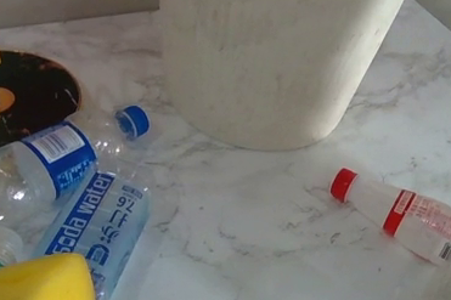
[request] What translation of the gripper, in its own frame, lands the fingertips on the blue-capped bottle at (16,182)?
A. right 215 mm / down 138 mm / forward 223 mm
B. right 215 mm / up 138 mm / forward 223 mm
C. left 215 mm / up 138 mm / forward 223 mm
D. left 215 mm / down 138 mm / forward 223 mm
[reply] D
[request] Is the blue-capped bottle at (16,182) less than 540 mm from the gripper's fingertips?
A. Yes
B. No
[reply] A
